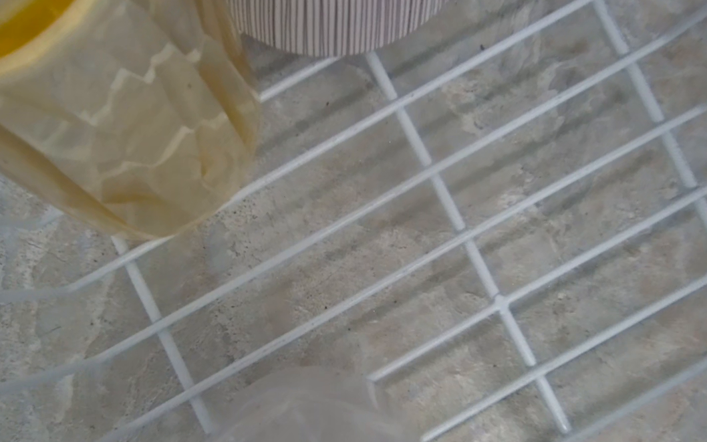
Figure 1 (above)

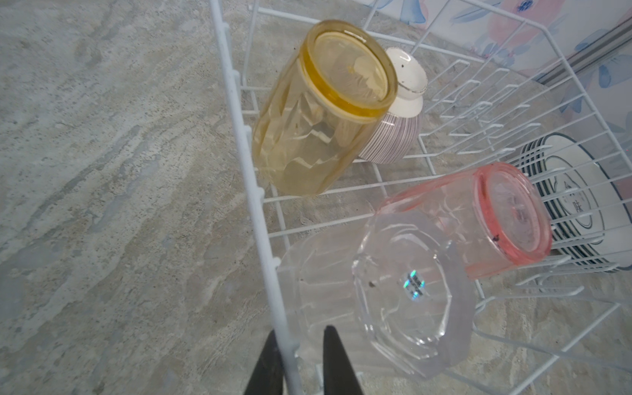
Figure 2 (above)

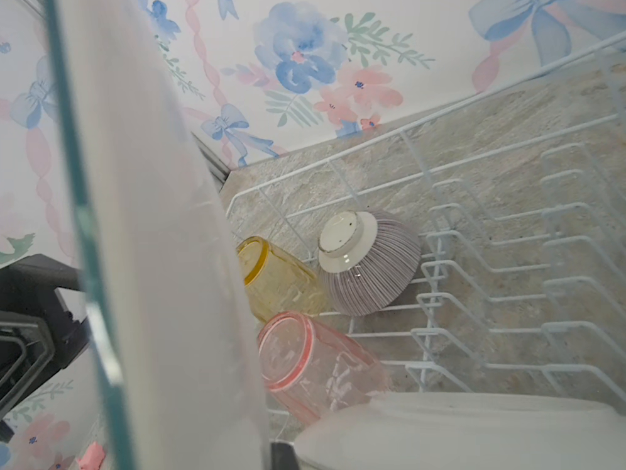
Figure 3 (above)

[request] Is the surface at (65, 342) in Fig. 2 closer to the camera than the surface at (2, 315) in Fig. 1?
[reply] Yep
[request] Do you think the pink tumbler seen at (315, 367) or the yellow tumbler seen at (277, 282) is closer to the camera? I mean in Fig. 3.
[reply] The pink tumbler
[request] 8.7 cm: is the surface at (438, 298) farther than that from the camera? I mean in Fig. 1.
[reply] Yep
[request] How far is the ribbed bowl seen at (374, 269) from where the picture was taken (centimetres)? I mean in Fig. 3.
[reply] 40.6 cm
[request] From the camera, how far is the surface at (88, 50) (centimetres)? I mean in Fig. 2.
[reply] 19.6 cm
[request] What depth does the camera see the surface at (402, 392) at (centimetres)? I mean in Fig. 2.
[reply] 21.9 cm
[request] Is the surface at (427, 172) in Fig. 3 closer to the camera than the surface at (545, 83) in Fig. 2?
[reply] Yep
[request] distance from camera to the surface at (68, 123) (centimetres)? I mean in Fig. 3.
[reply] 5.5 cm
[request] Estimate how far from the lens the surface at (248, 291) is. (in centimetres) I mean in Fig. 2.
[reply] 19.0 cm
